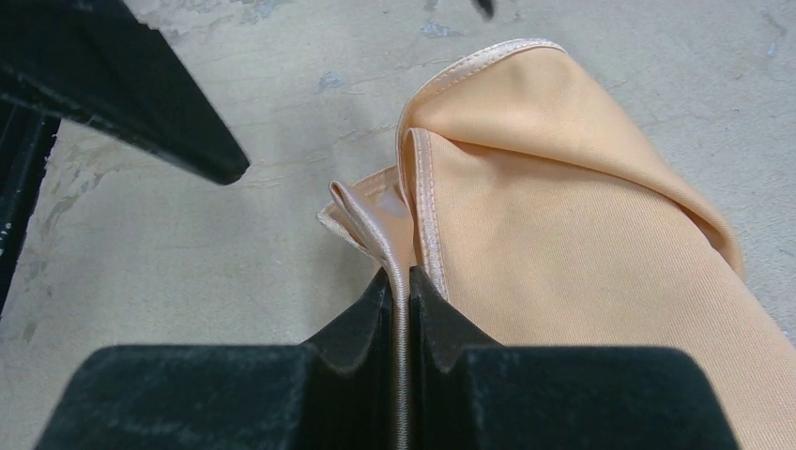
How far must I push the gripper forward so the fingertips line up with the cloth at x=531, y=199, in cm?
2.1cm.
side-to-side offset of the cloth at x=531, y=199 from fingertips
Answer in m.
Right by 0.048m.
